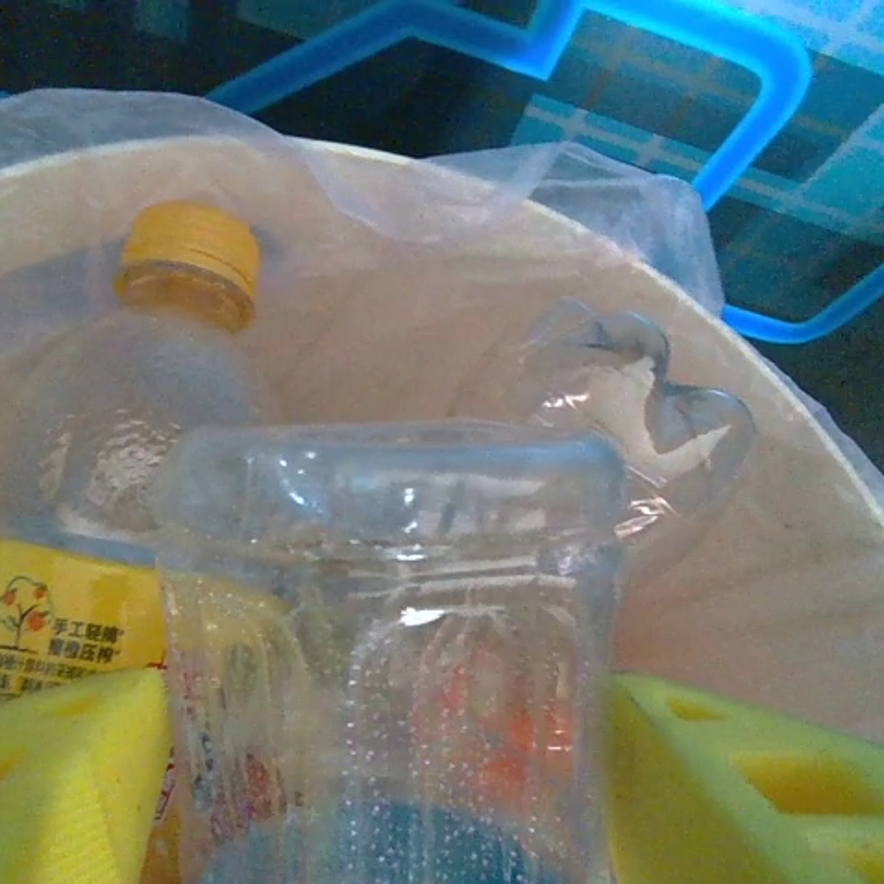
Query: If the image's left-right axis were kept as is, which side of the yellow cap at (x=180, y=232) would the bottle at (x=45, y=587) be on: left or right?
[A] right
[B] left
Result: B
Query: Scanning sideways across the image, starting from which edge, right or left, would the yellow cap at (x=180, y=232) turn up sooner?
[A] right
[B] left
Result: B
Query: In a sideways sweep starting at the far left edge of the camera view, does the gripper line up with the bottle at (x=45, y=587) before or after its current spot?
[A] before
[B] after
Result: A
